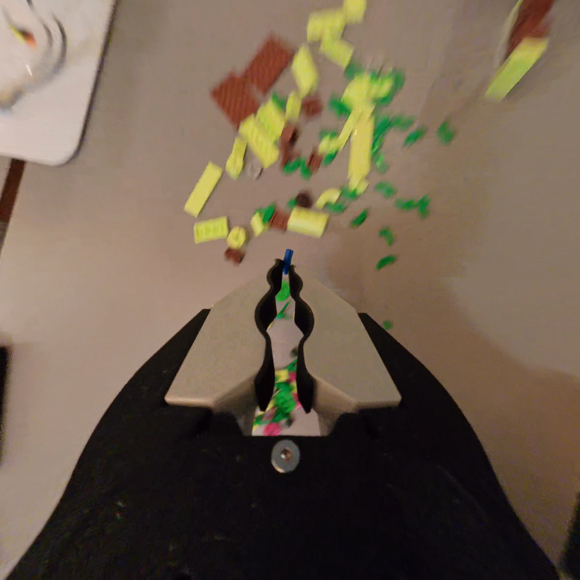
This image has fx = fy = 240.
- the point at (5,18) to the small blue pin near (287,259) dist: 42.9 cm.
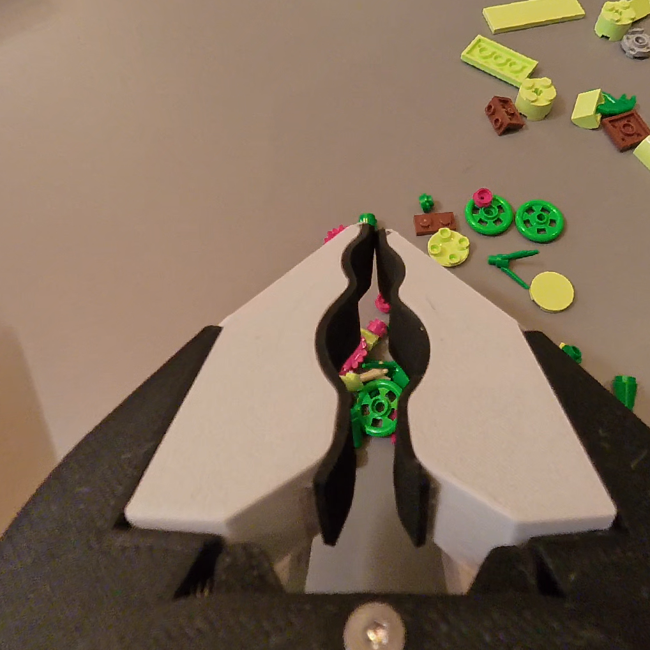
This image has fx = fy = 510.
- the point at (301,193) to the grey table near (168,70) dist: 9.7 cm.
